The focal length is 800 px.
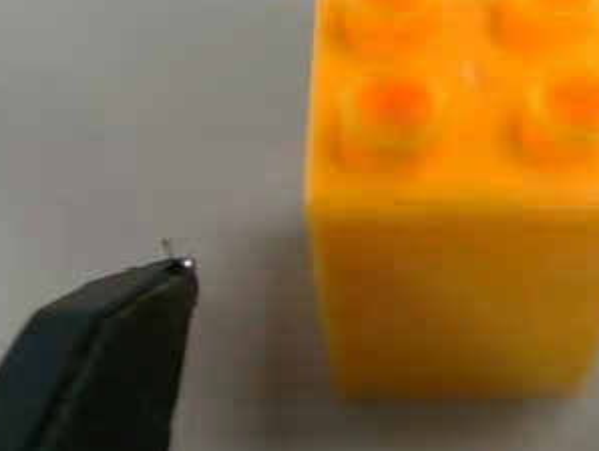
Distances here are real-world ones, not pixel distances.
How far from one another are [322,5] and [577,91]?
0.098 ft

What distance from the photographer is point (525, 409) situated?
0.300 feet

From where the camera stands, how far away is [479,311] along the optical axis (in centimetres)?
7.9

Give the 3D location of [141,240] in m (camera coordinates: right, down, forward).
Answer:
(-0.021, 0.002, 0.112)

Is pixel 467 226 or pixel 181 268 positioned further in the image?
pixel 181 268

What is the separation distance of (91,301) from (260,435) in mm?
26

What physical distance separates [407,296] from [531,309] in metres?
0.013

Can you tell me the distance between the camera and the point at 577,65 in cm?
7.9

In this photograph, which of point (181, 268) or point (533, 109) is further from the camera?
point (181, 268)

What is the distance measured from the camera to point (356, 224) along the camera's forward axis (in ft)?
0.234

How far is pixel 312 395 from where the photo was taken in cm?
9.5

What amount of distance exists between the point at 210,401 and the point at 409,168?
0.040 meters

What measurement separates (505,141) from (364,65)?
0.018m

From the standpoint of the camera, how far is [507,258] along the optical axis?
73 millimetres

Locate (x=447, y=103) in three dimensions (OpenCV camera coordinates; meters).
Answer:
(0.014, -0.012, 0.077)

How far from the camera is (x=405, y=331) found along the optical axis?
0.270 ft

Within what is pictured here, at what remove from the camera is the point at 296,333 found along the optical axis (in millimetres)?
101

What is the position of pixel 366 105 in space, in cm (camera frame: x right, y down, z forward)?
(0.7, -1.1, 7.6)

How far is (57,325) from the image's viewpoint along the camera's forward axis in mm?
75
